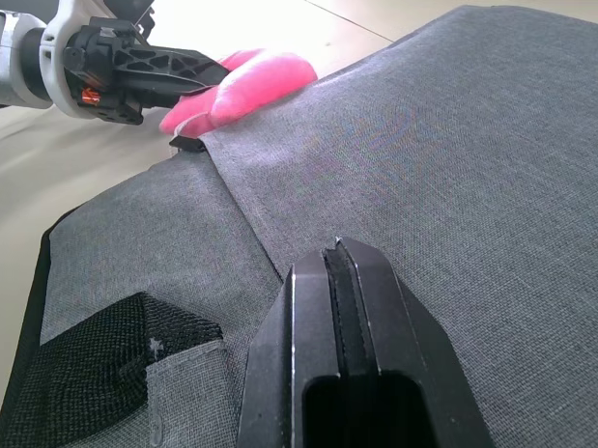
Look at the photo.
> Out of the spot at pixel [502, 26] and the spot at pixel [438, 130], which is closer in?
the spot at pixel [438, 130]
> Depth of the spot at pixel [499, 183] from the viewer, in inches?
~5 inches
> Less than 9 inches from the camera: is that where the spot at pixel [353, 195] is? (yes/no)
yes
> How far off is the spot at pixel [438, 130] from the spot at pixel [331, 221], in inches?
~2 inches
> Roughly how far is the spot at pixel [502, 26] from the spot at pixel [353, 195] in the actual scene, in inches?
~5 inches
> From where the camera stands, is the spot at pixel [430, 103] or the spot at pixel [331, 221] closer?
the spot at pixel [331, 221]
